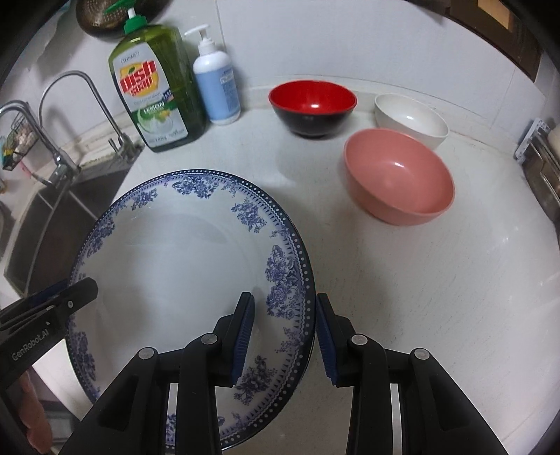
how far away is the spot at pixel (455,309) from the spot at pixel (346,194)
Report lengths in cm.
17.9 cm
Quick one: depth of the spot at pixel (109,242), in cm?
14.8 cm
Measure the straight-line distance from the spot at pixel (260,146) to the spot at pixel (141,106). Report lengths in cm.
19.6 cm
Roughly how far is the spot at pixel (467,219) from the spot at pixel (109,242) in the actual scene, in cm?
41.0 cm
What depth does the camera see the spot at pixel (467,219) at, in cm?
21.1 cm
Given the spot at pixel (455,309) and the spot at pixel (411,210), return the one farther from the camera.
The spot at pixel (411,210)
